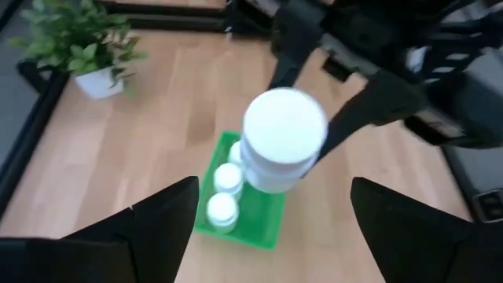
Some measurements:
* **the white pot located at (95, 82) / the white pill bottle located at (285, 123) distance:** 44.7 centimeters
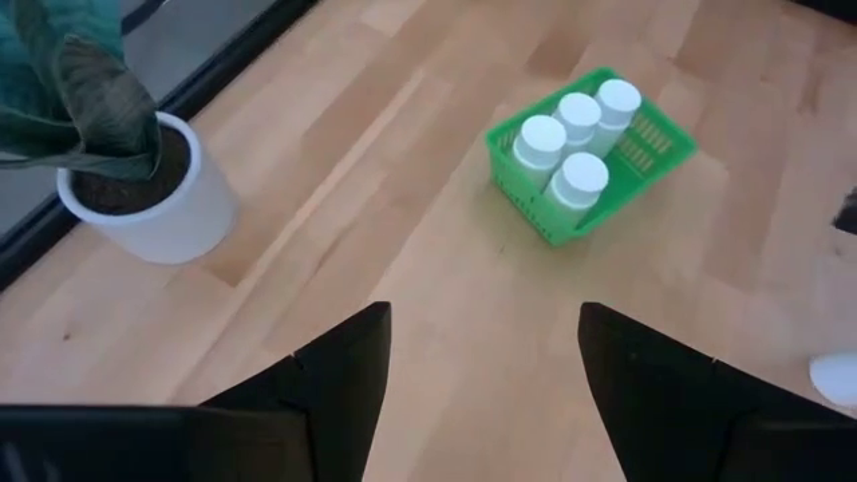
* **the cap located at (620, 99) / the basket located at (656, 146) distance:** 6.5 centimeters
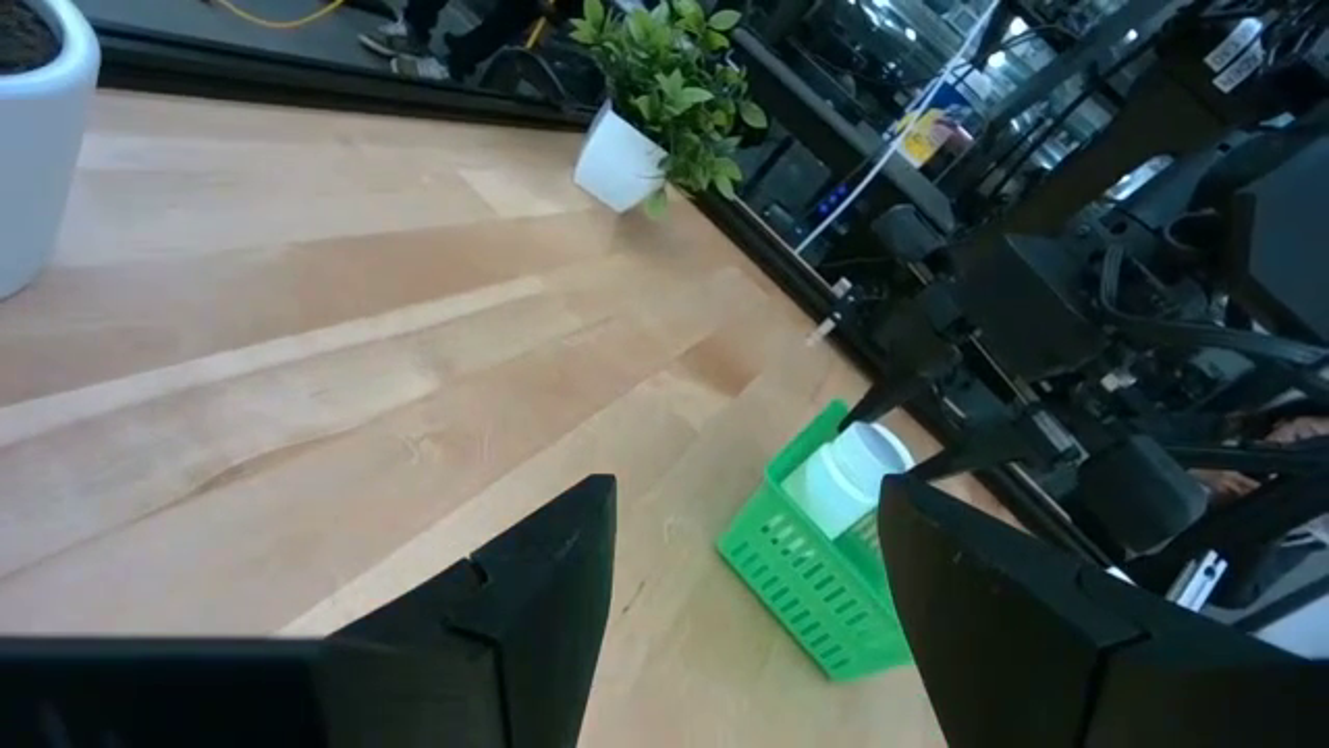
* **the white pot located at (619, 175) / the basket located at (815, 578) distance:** 37.6 centimeters
